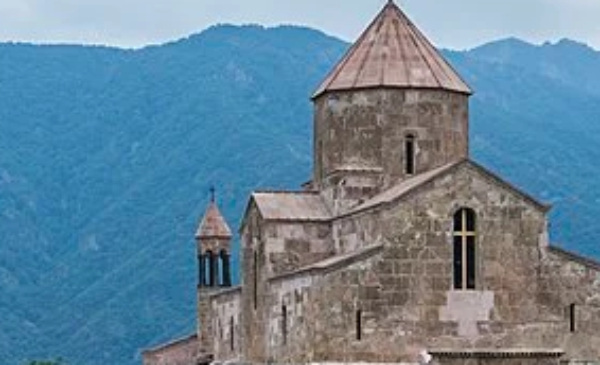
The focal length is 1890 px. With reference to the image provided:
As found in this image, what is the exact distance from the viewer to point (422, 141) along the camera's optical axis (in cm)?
4105

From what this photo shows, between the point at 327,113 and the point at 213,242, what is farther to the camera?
the point at 213,242

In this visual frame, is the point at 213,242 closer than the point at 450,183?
No

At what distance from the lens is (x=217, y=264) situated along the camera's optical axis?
180ft

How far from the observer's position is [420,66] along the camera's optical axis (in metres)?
41.5

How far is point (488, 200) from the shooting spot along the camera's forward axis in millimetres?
37942

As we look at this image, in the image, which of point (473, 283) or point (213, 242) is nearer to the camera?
point (473, 283)

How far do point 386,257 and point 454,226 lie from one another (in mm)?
1600

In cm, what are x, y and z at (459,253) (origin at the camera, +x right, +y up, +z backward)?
(319, -142, -3782)

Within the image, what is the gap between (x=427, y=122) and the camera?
1621 inches

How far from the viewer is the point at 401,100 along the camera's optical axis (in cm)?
4105

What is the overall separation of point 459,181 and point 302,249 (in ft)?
15.6

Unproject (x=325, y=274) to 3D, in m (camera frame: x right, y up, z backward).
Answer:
(0.50, -1.81, -37.01)

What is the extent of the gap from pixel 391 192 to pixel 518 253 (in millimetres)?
2911

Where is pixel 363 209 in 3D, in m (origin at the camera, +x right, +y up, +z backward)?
(1.29, -0.54, -38.26)

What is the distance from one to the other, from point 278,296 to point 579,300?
6335mm

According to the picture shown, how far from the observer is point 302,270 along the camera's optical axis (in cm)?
3806

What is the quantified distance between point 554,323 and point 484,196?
3063 mm

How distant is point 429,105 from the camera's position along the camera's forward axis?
41.2 m

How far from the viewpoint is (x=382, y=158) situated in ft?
134

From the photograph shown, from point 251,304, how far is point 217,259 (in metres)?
12.3
